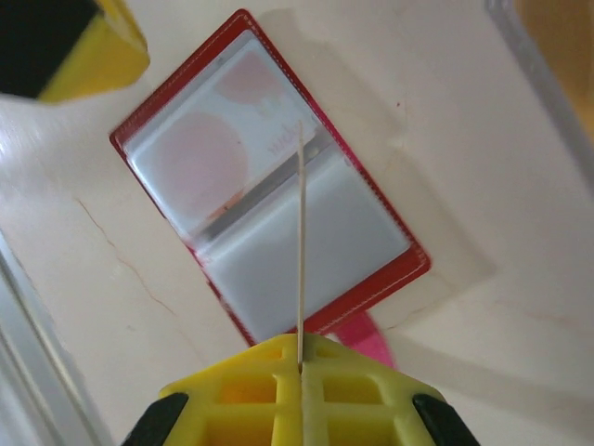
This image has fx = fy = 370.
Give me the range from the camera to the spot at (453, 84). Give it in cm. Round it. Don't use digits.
Sixteen centimetres.
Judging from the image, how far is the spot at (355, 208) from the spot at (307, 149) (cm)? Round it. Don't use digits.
Four centimetres.
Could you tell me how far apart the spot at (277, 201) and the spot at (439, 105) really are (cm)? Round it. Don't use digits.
Nine centimetres.
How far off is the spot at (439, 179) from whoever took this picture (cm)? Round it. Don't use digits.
Seventeen centimetres.
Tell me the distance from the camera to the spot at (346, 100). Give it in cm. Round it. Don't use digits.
Eighteen centimetres.
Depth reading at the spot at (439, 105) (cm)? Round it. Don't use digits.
Seventeen centimetres.
